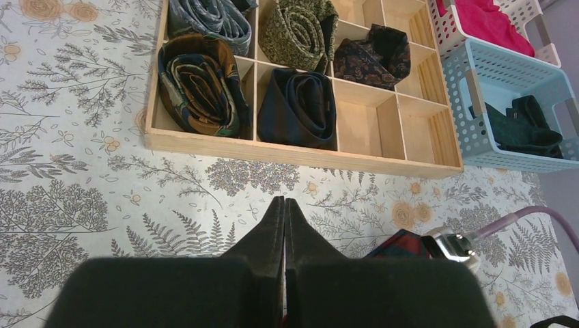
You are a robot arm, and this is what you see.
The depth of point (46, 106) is 31 centimetres.
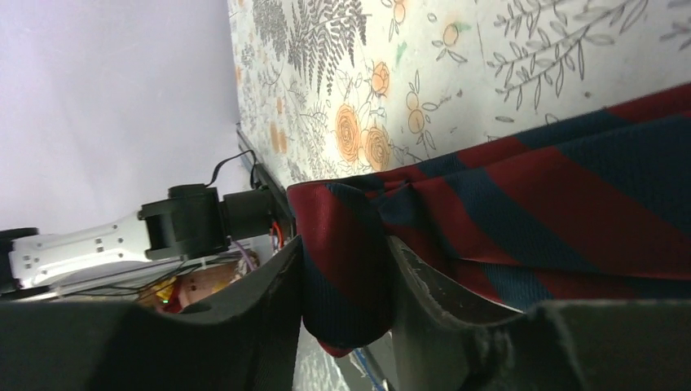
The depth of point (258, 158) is 55 centimetres.
